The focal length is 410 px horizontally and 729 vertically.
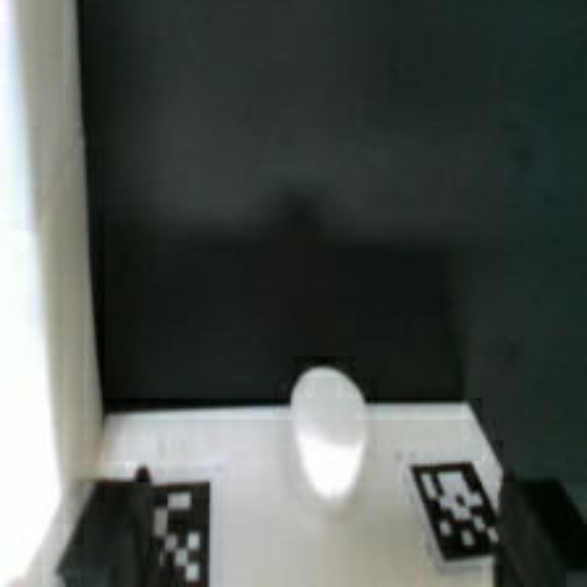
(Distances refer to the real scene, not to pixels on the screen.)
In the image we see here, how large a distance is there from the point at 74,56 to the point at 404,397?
10.5 centimetres

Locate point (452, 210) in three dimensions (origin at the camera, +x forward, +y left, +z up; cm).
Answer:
(11.7, -4.4, 1.2)

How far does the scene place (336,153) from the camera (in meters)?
0.11

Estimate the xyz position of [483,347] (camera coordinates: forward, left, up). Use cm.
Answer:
(13.4, -6.0, -1.1)

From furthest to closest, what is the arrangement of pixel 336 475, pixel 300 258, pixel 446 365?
1. pixel 446 365
2. pixel 300 258
3. pixel 336 475

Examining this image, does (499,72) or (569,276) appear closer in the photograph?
(499,72)

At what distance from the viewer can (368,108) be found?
0.10 meters

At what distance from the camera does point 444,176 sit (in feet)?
0.37

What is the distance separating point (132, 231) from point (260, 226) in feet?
0.10

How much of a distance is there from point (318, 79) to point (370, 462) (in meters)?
0.05

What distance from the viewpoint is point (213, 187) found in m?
0.10

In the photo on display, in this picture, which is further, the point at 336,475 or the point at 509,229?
the point at 509,229

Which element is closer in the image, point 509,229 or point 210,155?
point 210,155

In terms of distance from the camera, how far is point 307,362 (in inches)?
4.83

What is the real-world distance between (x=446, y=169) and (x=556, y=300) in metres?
0.05

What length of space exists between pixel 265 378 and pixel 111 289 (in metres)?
0.04

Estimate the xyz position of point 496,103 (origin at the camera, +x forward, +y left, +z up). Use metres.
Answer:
(0.110, -0.053, 0.028)

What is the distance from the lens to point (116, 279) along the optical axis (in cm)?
10.5

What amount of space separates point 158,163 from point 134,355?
0.03 metres

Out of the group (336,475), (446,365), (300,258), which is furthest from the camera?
(446,365)

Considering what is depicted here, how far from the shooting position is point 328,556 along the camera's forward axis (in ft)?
0.29

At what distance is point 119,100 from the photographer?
0.09 meters

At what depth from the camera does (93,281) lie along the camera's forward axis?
0.341 ft
